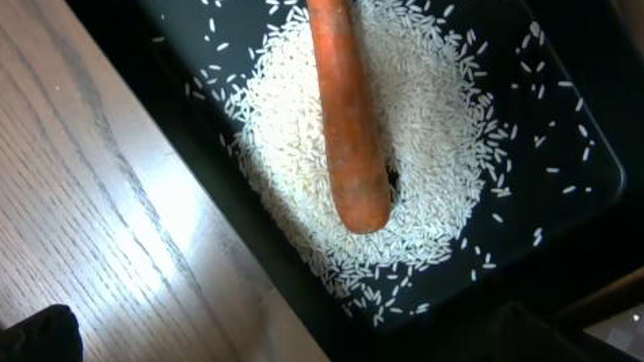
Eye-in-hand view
(1) Point <342, 58> farther than point <579, 346> by?
Solution: About 5.2 inches.
(2) How far is point <345, 48> from where the picture was taken?
Solution: About 8.1 inches.
(3) Distance of point <153, 301> from the lens?
Solution: About 10.2 inches.
(4) Depth to point <498, 25>, please.
Solution: About 8.8 inches.
(5) How far would I have to move to get from point <246, 205> to point <345, 48> in a straight line?
Solution: About 3.8 inches.
(6) I'm checking: point <397, 195> further than 20 inches from the camera?
Solution: Nope.
(7) How far is point <246, 205> from where the picture was taken?
Solution: About 9.3 inches.
